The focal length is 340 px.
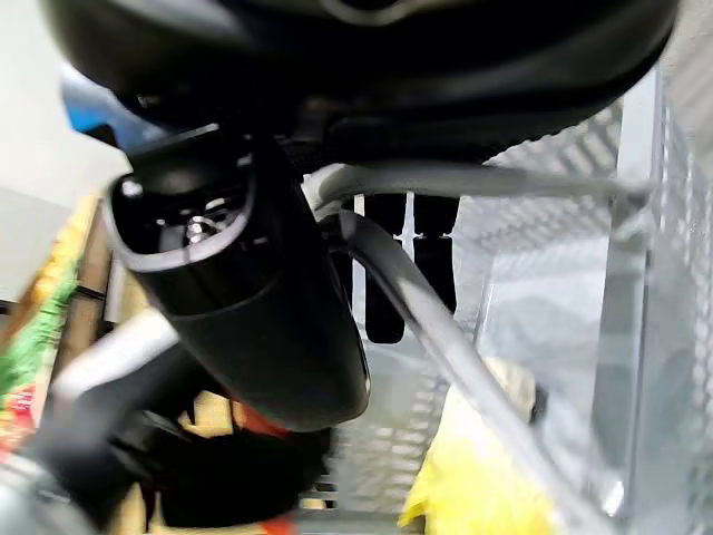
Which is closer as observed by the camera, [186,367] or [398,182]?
[398,182]

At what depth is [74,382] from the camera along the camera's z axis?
0.12 meters

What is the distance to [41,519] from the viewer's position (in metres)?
0.10

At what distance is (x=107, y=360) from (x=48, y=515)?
50 millimetres

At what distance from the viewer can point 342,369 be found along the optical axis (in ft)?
0.25

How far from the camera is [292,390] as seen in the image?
73mm

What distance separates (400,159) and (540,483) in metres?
0.14

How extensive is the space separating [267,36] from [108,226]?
36 millimetres

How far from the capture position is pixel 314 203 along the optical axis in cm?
8.7

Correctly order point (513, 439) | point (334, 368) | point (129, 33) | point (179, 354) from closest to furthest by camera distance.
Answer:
point (129, 33)
point (334, 368)
point (513, 439)
point (179, 354)

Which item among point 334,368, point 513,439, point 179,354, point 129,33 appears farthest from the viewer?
point 179,354

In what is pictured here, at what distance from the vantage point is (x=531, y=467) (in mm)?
120

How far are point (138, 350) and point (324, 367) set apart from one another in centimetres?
10.0

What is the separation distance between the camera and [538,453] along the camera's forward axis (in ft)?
0.38

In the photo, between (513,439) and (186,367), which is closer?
(513,439)

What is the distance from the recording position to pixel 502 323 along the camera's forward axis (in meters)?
0.40

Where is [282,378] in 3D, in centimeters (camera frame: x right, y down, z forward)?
(-1.5, 2.1, 6.9)

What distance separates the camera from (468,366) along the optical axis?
0.10 metres

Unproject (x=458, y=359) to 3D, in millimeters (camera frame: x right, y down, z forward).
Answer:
(30, 24, 98)

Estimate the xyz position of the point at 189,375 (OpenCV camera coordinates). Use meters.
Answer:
(-0.067, 0.040, 0.136)

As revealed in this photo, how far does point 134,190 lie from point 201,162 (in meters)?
0.01

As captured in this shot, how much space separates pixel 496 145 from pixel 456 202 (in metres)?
0.07
